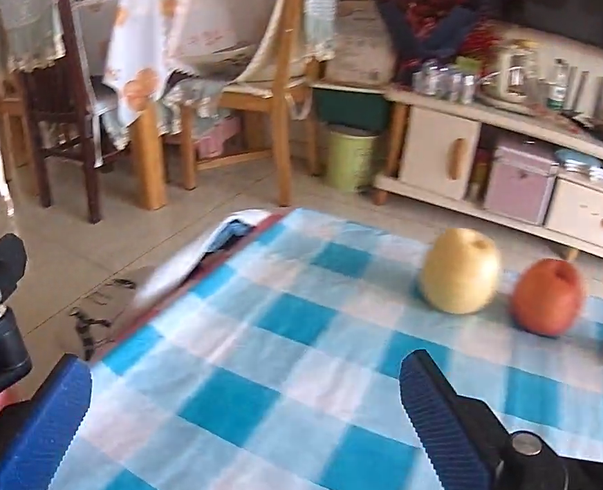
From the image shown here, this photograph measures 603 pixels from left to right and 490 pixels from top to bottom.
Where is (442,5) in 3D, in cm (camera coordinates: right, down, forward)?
(50.6, -81.3, 124.1)

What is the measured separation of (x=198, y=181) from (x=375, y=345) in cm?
147.2

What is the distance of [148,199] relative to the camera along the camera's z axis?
145.7 cm

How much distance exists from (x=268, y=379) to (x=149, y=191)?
1.276 metres

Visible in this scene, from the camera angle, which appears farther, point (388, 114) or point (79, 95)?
point (388, 114)

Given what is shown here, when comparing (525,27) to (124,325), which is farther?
(525,27)

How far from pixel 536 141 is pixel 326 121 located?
80.9 centimetres

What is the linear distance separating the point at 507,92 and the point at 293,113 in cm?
76.3

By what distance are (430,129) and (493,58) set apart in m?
0.349

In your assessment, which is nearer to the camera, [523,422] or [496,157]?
[523,422]

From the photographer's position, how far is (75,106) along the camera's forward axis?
3.816 ft

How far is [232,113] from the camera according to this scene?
190.6 cm

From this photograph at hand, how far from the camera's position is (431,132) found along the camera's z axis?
1357mm

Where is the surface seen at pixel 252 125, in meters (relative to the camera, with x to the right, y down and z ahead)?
(-0.230, -0.576, 1.986)

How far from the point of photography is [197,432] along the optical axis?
26.3 centimetres

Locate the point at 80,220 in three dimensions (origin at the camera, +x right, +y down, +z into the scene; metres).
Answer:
(-0.793, -0.091, 1.390)

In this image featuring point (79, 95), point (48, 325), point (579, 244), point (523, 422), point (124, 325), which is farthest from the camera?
point (579, 244)

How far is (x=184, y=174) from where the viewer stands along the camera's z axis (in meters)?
1.609

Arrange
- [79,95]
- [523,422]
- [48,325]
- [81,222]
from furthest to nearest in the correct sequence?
[81,222], [79,95], [48,325], [523,422]

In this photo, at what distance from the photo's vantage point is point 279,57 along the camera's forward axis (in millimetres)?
1260

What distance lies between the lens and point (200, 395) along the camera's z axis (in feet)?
0.956

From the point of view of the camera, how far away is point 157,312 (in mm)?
365

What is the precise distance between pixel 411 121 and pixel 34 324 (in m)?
1.319
